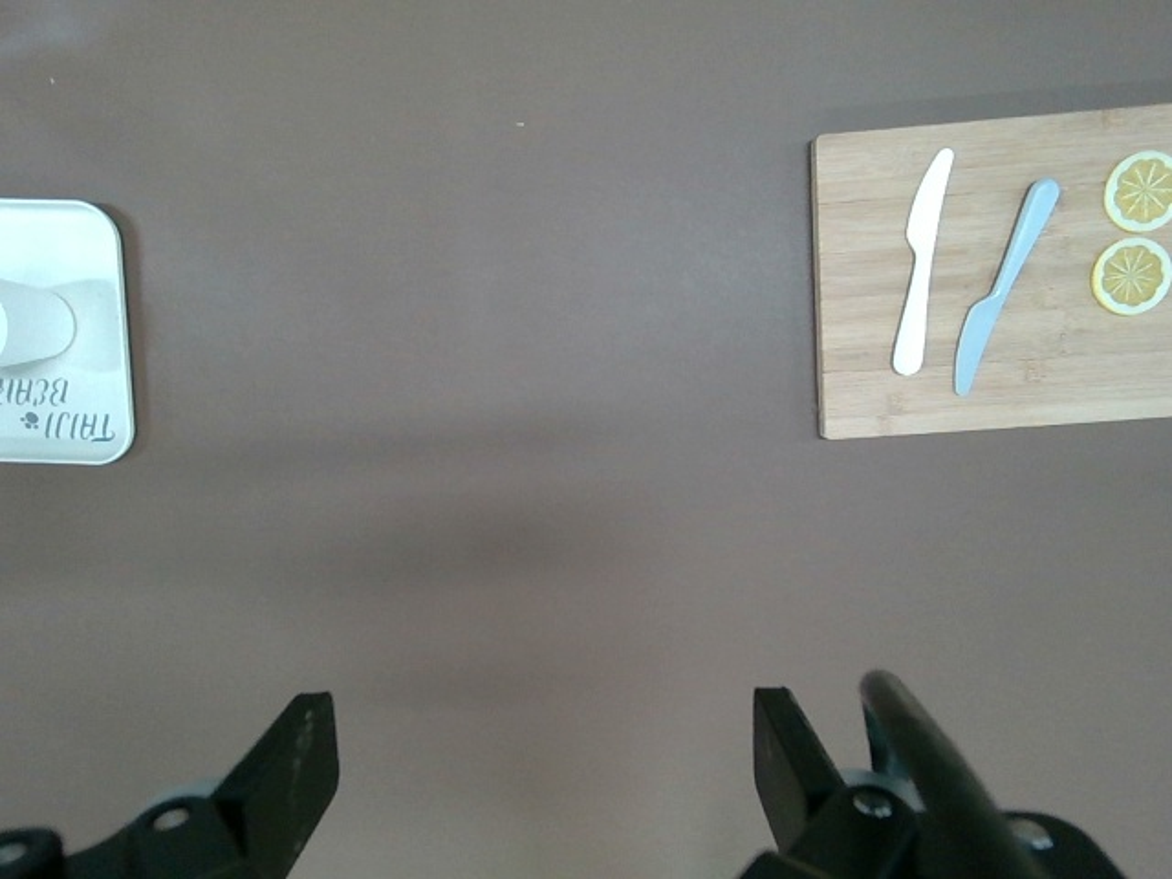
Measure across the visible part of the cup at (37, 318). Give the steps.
Actual size ~ 5.7 cm
Endpoints: (37, 288), (37, 359)
Apparent size = 359 - 288 = 71 px
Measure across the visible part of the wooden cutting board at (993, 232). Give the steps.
Actual size ~ 24.0 cm
Endpoints: (986, 122), (1006, 427)
Apparent size = sqrt((1006 - 986)**2 + (427 - 122)**2) = 306 px
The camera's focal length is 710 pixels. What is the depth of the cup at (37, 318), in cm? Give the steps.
Distance from the camera = focal length * actual size / apparent size = 710 * 5.7 / 71 = 57.0 cm
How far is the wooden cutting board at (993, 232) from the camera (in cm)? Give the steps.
Distance from the camera = focal length * actual size / apparent size = 710 * 24.0 / 306 = 55.7 cm
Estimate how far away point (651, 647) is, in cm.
62.1
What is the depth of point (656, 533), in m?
0.606
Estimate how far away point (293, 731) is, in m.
0.130
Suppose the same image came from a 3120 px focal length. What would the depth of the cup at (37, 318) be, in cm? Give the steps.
Distance from the camera = focal length * actual size / apparent size = 3120 * 5.7 / 71 = 250.5 cm
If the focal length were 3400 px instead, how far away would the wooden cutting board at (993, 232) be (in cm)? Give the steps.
Distance from the camera = focal length * actual size / apparent size = 3400 * 24.0 / 306 = 266.7 cm
